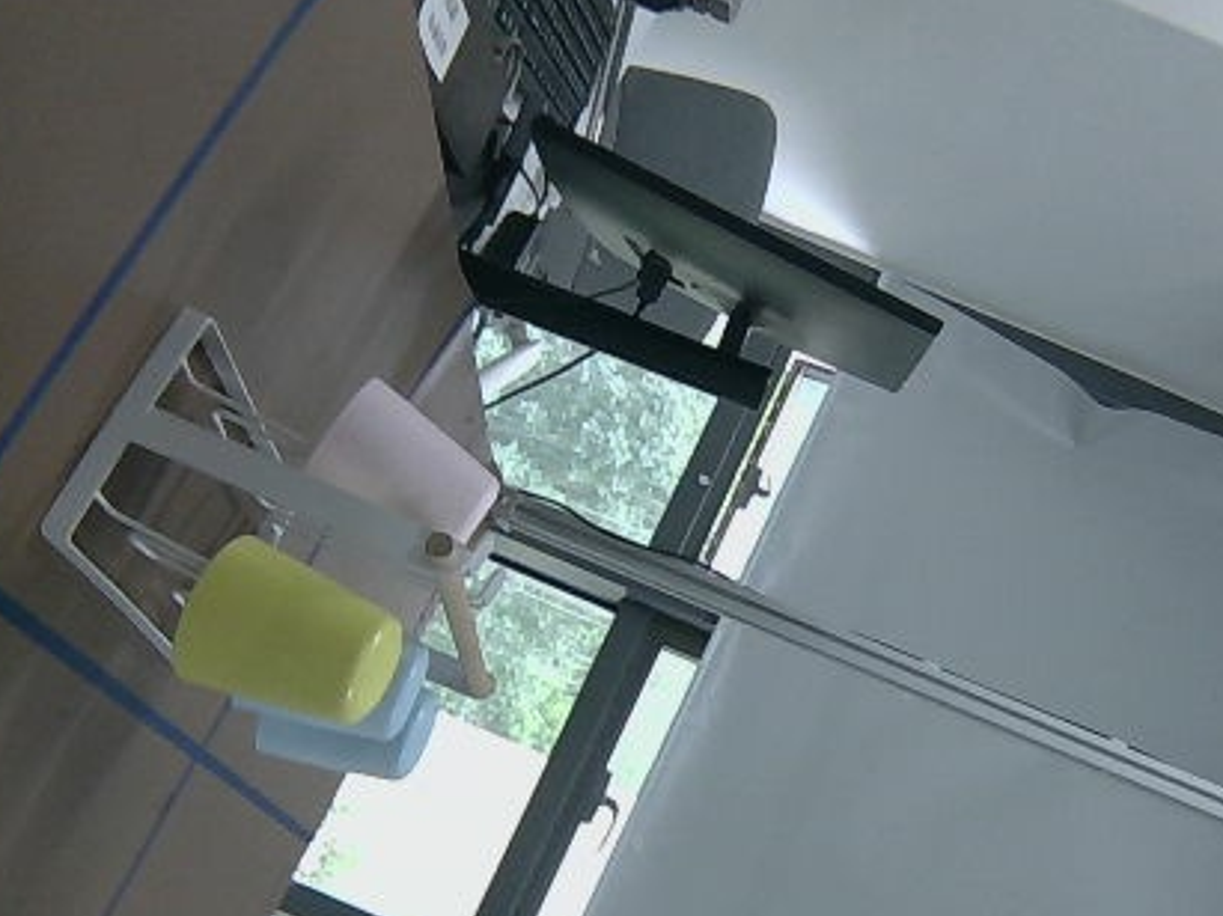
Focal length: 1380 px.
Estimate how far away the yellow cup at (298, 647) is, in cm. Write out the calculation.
Actual span: about 9.6 cm
Opposite edges: (191, 594), (385, 691)
Span in pixels = sqrt((385 - 191)^2 + (691 - 594)^2) = 217 px
Distance = focal length * actual span / span in pixels = 1380 * 9.6 / 217 = 61.1 cm
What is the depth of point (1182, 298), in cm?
275.1
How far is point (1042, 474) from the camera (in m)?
2.940
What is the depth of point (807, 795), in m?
2.653
